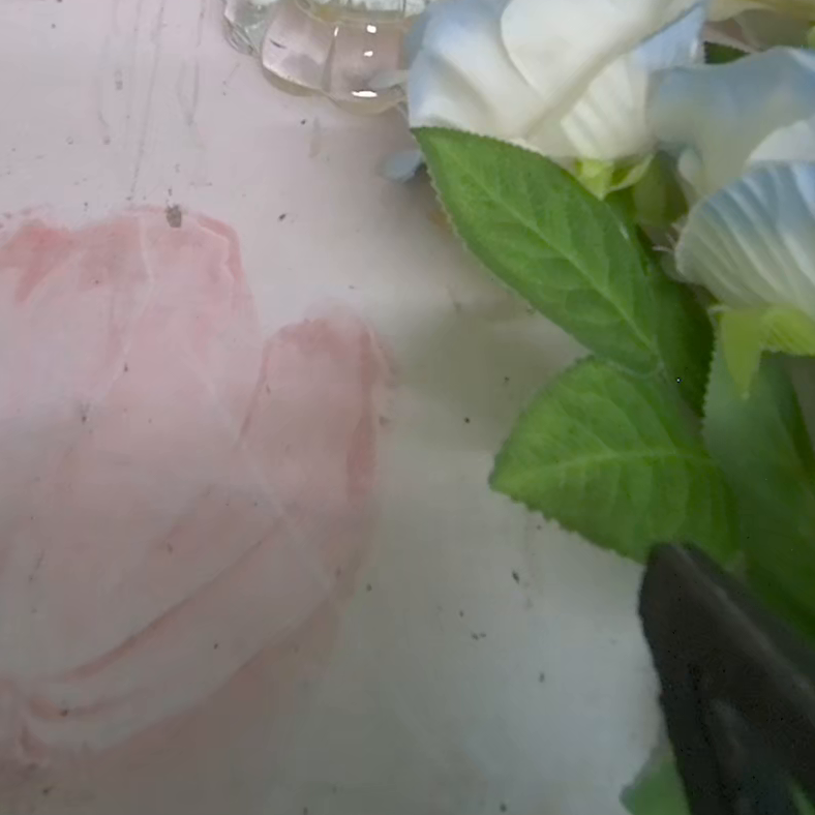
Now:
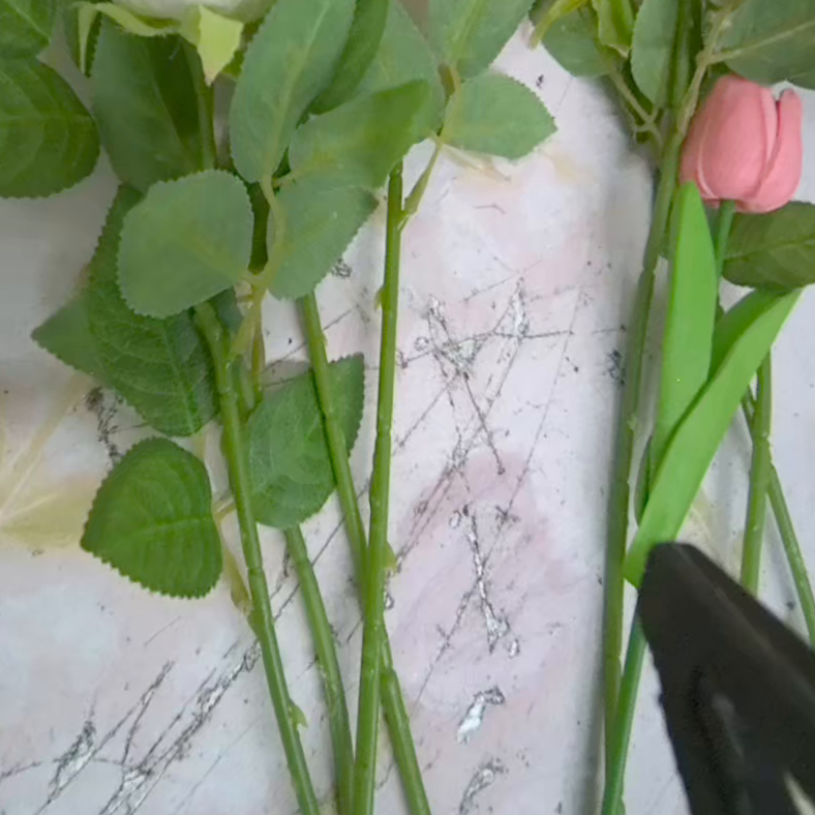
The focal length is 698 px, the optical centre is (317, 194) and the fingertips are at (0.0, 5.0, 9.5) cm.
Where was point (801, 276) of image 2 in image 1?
out of view
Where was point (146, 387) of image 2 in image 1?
out of view
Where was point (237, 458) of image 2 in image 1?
out of view
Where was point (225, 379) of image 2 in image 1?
out of view
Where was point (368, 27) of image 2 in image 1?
out of view
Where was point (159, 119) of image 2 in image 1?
[792, 472]
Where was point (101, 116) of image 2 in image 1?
[724, 460]
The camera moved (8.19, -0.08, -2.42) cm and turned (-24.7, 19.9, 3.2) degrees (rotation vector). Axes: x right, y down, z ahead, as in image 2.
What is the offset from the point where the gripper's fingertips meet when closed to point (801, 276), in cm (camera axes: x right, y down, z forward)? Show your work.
In image 1: out of view, so can't triangulate
Estimated depth ≈ 23.9 cm
Right of the camera ≈ 16.6 cm
Down from the camera ≈ 2.6 cm
From the fingertips = (right, down, depth) − fingertips = (16.6, 2.6, 23.9) − (0.0, 5.0, 9.5) = (16.6, -2.4, 14.4) cm
If I closed now, would that point be between the fingertips? no
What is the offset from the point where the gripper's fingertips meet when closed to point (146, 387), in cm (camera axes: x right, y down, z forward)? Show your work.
In image 1: out of view, so can't triangulate
Estimated depth ≈ 17.7 cm
Right of the camera ≈ -4.3 cm
Down from the camera ≈ 4.6 cm
From the fingertips = (right, down, depth) − fingertips = (-4.3, 4.6, 17.7) − (0.0, 5.0, 9.5) = (-4.3, -0.4, 8.2) cm
If I closed now, would that point be between the fingertips? no
